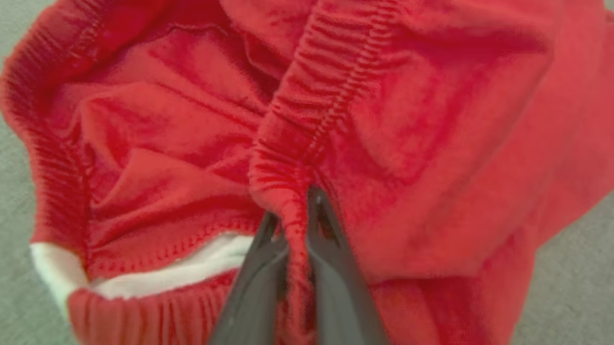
point (579,263)/point (9,22) farther from lens:
point (9,22)
camera-to-point (33,326) distance (millimeters):
84
distance between point (579,263) and point (33,326) (millimeters):
173
